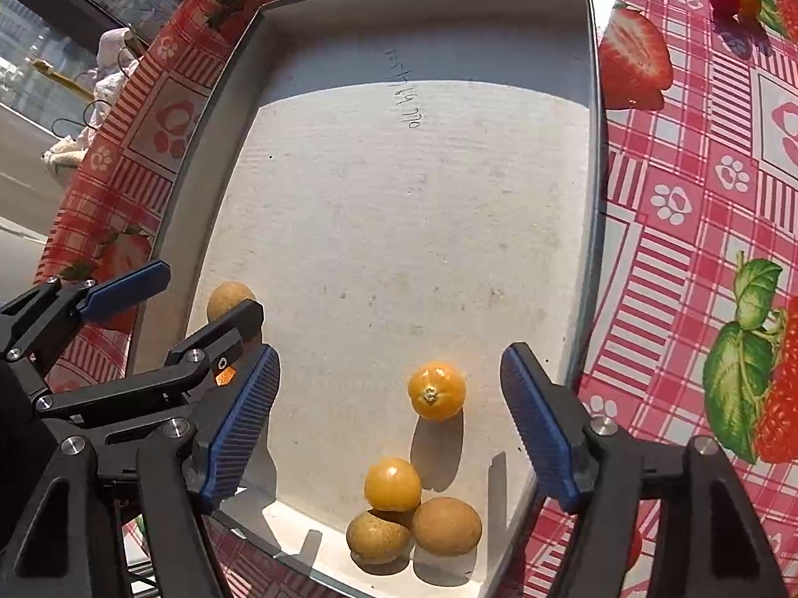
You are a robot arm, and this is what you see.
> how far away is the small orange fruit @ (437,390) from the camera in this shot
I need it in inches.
Roughly 5.1 inches.
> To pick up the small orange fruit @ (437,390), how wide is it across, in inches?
I'd put it at 0.8 inches.
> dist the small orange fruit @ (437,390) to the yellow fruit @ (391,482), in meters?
My estimate is 0.041 meters.
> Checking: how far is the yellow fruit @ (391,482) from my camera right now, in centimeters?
It's 12.6 centimeters away.
